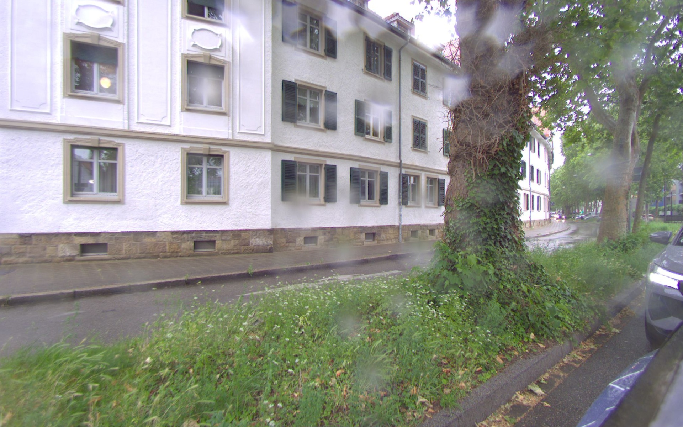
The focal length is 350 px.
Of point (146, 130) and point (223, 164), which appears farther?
point (223, 164)

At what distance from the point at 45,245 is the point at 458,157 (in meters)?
11.3

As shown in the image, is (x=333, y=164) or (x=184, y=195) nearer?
(x=184, y=195)

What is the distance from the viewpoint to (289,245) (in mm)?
13453

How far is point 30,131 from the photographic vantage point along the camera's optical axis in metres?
10.0

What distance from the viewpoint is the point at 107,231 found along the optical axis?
35.1 ft

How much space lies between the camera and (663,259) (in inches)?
150

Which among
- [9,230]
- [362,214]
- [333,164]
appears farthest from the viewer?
[362,214]

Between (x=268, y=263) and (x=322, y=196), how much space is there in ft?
16.0

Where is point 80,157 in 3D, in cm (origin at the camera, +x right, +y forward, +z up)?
(-799, 1099, 155)

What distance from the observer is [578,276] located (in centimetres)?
670

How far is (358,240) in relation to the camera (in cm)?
1565

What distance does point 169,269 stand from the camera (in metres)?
9.22

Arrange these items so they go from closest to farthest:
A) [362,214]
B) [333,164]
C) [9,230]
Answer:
[9,230] → [333,164] → [362,214]

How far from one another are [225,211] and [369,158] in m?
7.00

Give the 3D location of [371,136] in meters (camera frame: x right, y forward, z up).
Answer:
(1.62, 16.60, 3.32)

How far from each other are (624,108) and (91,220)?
1564 centimetres

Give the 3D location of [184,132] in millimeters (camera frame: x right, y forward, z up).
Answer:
(-4998, 11582, 2411)

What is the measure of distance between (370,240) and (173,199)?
8.50 metres

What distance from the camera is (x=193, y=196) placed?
39.2 feet

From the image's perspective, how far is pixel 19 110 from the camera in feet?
32.4

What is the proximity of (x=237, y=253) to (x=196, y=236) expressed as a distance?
144 cm

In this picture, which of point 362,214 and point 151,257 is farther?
point 362,214
